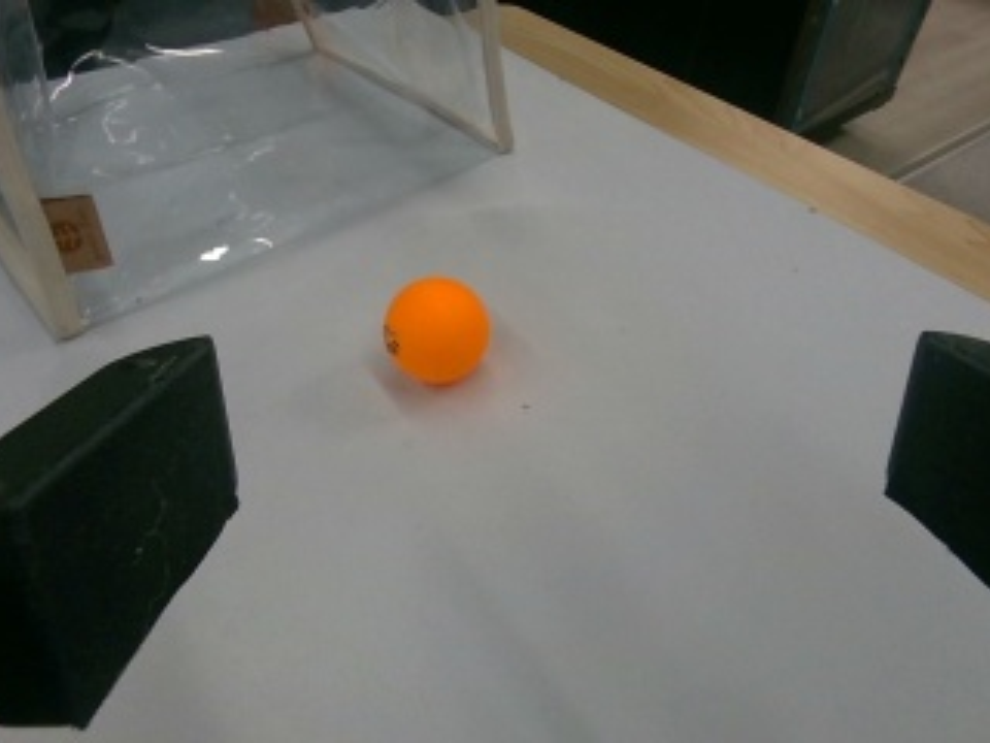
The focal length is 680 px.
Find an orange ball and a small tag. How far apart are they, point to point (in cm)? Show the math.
Orange ball: at (437, 329), depth ~ 24.3 cm
Small tag: at (72, 233), depth ~ 26.1 cm
Gap in the image plane ~ 15.0 cm
Depth gap = 26.1 - 24.3 = 1.8 cm
Total distance = sqrt(gap in the image plane**2 + depth gap**2) = sqrt(15.0**2 + 1.8**2) = 15.1 cm
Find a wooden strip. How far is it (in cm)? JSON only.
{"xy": [852, 202], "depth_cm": 39.3}
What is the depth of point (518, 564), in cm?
21.4
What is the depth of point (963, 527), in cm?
8.0
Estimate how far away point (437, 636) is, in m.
0.20
